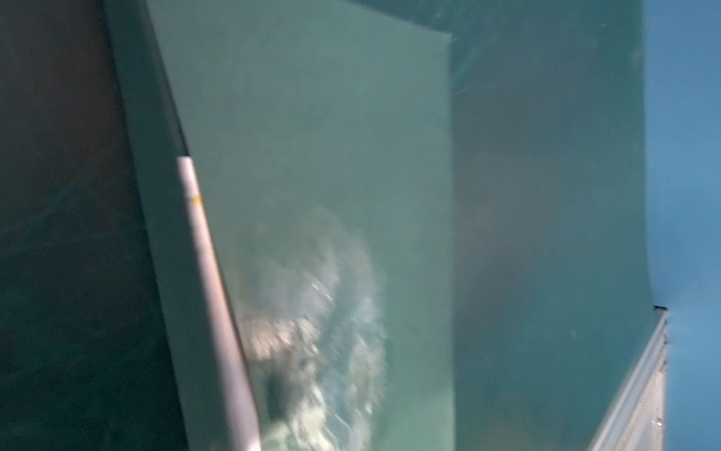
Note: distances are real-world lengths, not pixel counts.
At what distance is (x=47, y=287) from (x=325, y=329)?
0.239 feet

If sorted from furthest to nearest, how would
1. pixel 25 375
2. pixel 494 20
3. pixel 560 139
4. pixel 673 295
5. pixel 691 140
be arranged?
pixel 673 295
pixel 691 140
pixel 560 139
pixel 494 20
pixel 25 375

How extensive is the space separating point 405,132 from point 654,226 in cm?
35.2

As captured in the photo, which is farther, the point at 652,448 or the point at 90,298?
the point at 652,448

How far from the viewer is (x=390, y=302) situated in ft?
0.46

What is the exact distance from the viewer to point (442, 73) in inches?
5.85

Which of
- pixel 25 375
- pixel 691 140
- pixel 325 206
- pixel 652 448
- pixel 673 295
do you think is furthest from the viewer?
pixel 652 448

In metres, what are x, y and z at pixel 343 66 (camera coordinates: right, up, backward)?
(-0.005, 0.045, -0.121)

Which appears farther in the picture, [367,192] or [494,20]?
[494,20]

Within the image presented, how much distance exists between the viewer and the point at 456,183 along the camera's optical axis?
159 millimetres

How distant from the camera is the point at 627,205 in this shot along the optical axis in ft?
1.00

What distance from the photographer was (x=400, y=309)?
0.472 feet

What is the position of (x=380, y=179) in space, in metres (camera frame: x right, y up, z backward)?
(0.008, 0.014, -0.132)

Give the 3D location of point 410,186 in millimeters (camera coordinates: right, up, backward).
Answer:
(19, 13, -141)

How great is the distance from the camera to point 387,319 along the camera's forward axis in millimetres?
140

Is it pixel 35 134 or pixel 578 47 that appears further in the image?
pixel 578 47

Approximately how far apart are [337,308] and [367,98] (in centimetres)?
6.7

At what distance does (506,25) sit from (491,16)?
1.1 centimetres

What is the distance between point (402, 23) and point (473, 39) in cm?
4.1

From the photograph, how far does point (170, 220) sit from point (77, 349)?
0.111 feet

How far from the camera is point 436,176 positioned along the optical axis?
5.91 inches

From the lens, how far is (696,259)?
346 millimetres

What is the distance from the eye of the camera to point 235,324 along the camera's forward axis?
0.10 meters
